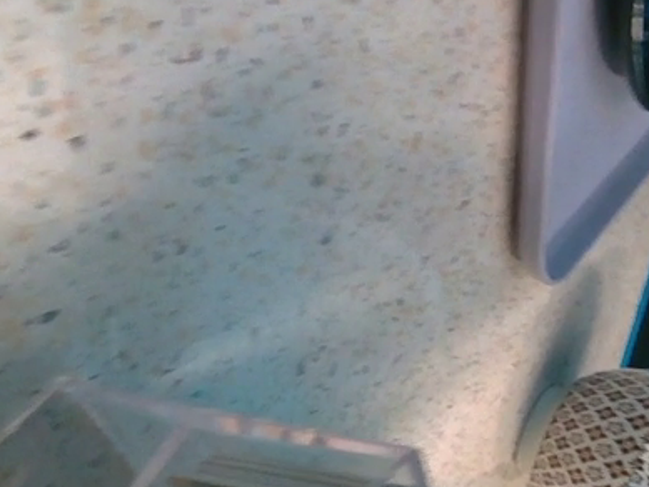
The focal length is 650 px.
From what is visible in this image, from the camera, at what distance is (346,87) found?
162 mm

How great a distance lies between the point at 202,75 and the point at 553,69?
0.138 meters

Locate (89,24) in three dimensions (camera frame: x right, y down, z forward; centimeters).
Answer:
(-3.8, -3.5, 10.7)

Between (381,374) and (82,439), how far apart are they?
0.113m

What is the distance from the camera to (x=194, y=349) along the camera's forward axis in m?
0.145

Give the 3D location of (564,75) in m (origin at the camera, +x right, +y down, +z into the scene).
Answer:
(0.088, -0.061, 0.250)

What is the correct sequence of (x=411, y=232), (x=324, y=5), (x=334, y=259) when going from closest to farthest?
(x=324, y=5) → (x=334, y=259) → (x=411, y=232)

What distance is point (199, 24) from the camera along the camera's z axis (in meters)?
0.124

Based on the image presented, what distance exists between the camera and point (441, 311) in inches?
9.36

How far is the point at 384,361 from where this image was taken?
215 mm

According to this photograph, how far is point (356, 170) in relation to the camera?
0.572 ft

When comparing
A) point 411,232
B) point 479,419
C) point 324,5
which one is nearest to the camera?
point 324,5

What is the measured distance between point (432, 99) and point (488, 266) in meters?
0.088

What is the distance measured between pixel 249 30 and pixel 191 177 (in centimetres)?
3.2

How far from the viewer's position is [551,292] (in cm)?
32.8

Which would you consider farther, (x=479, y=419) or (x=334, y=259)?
(x=479, y=419)

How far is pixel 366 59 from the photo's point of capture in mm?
165

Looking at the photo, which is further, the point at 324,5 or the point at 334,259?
the point at 334,259

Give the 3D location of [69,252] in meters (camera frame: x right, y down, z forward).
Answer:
(-0.046, 0.002, 0.114)

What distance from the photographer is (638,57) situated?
255 mm

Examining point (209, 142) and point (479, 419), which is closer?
point (209, 142)

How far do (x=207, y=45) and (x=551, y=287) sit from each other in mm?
248

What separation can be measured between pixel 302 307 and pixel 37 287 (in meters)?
0.076
